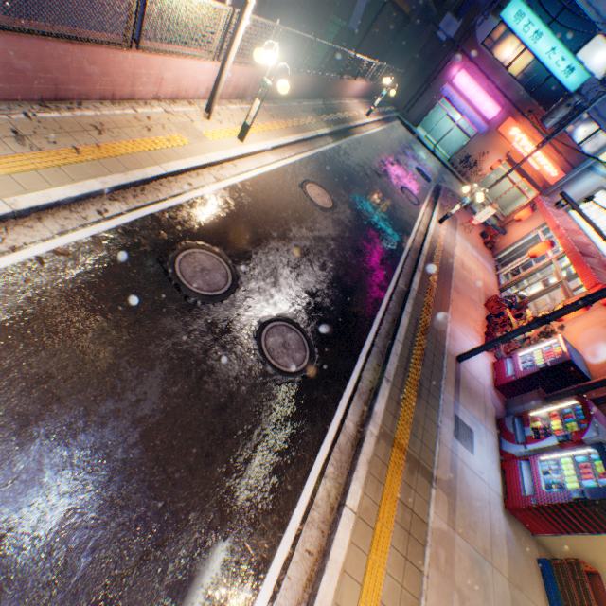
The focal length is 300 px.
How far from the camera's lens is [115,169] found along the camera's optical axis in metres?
5.48

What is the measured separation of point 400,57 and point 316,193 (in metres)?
60.3

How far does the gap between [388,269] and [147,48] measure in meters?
8.13

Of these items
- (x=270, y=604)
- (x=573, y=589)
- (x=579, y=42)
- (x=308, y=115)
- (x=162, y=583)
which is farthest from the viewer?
(x=579, y=42)

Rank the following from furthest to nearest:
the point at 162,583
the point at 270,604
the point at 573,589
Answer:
1. the point at 573,589
2. the point at 270,604
3. the point at 162,583

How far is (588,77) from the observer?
70.8 feet

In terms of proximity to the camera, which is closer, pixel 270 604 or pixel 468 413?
pixel 270 604

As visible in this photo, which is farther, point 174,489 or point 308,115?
point 308,115

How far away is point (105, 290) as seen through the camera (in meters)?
4.44

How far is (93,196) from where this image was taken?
5039 mm

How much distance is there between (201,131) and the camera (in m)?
7.72

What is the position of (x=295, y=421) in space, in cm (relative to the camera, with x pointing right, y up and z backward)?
(-12, -197, -503)

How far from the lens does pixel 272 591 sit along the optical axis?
11.9 feet

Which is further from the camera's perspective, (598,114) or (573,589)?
(598,114)

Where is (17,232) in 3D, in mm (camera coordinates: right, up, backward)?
(-3931, 971, -4172)

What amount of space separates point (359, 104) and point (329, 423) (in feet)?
69.7

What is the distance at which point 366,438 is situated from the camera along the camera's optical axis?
17.7 feet

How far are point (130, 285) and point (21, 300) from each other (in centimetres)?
126

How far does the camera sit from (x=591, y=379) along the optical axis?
788 cm

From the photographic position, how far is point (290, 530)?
4094 mm

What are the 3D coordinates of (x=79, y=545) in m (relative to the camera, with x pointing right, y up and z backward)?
(-2.19, -2.38, -2.97)

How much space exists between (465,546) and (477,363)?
5410mm

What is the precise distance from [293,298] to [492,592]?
625 cm
